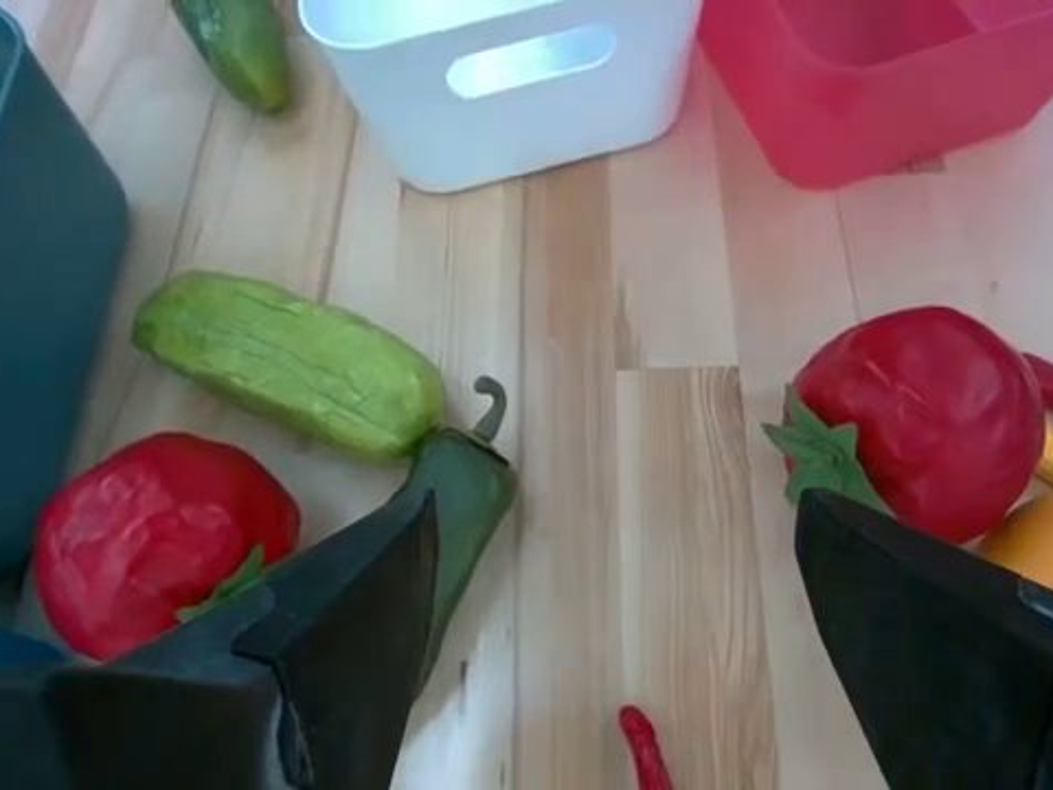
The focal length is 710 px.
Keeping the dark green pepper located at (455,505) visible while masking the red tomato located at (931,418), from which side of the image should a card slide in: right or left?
right
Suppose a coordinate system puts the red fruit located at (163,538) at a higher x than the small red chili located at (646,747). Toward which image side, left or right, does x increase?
left
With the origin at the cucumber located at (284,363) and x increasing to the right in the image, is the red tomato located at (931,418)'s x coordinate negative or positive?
positive
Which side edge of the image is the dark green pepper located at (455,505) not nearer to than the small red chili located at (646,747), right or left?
right
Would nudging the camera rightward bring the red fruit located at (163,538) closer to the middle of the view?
no
